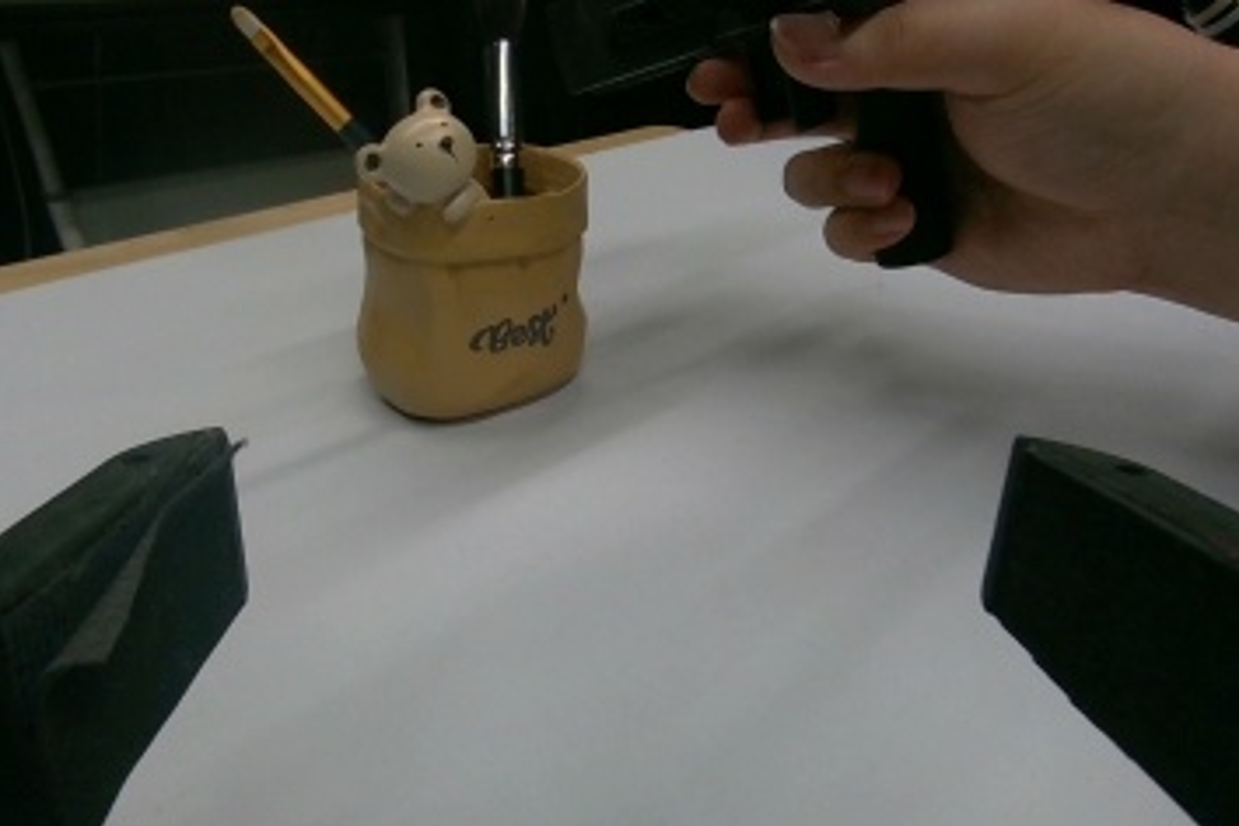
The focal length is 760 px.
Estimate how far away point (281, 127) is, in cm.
169.3
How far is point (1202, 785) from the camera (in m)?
0.066
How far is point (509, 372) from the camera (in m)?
0.261
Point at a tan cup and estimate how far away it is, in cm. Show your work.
Location: (470, 306)
Endpoints: (365, 283), (575, 283)
Size in the image = 575 - 365 = 210 px
True size: about 7.1 cm
Depth = focal length * true size / size in the image = 760 * 7.1 / 210 = 25.7 cm
